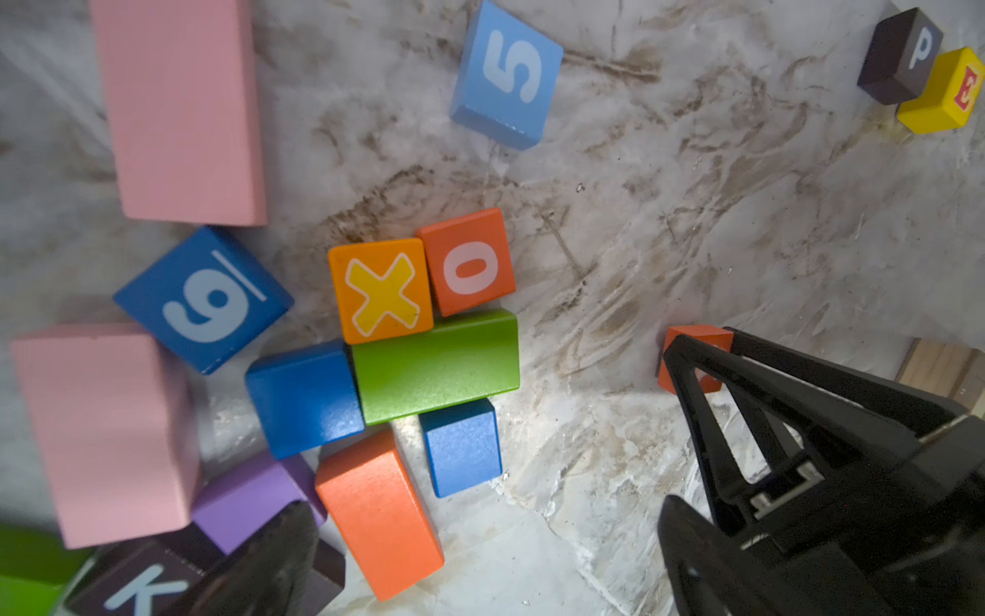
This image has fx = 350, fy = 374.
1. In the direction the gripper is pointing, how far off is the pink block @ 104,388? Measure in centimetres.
Roughly 1.3 cm ahead of the tips.
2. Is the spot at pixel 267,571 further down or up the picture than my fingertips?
In the picture, the spot at pixel 267,571 appears further down.
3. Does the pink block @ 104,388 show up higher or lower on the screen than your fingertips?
In the 2D image, the pink block @ 104,388 appears higher than the fingertips.
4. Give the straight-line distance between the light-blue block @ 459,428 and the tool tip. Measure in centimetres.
About 4.1 cm from the light-blue block @ 459,428.
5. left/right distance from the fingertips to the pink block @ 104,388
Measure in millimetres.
103 mm left or so.
